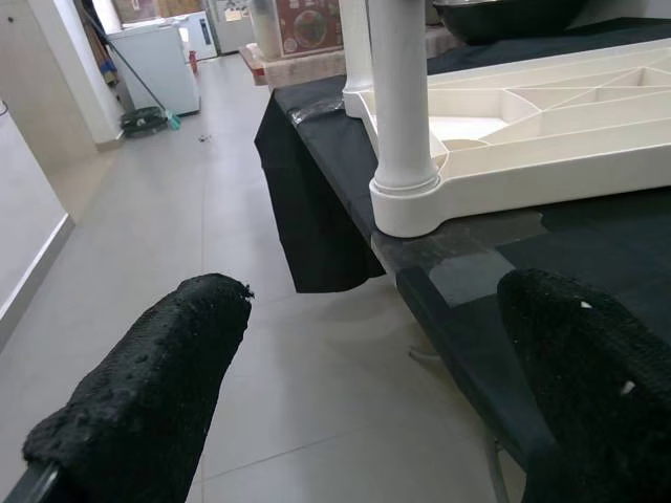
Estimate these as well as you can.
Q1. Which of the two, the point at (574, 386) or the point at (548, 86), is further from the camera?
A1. The point at (548, 86)

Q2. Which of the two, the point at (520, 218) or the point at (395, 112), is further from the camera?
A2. The point at (520, 218)

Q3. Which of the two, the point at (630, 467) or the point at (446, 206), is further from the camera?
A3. The point at (446, 206)

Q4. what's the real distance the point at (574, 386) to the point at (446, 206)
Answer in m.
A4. About 0.236 m

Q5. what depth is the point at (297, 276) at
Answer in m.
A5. About 0.998 m

